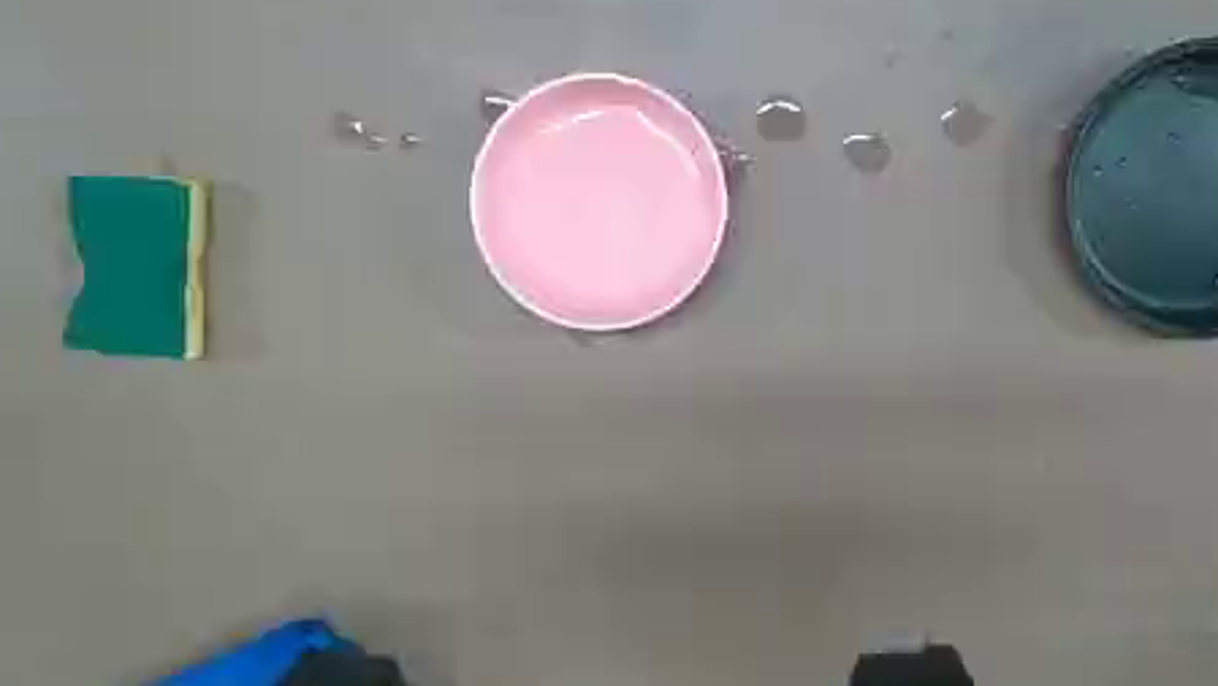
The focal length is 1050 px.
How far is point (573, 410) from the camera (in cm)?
62.6
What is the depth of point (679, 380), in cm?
62.3
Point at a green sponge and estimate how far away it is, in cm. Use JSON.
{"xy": [139, 231], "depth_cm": 59.6}
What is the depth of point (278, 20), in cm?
59.4
